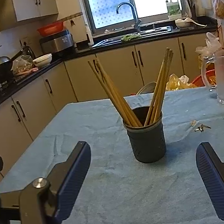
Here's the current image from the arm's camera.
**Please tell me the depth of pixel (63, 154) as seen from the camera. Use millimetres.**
Roughly 519 millimetres.

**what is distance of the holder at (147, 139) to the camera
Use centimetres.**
The depth is 37.6 centimetres.

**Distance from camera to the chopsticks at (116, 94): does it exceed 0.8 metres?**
No.

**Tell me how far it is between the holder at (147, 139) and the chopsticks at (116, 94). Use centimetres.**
Straight line: 10.8 centimetres.

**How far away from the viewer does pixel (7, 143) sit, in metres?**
Around 1.148 metres.

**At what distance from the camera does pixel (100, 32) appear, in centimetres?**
It's about 220.7 centimetres away.

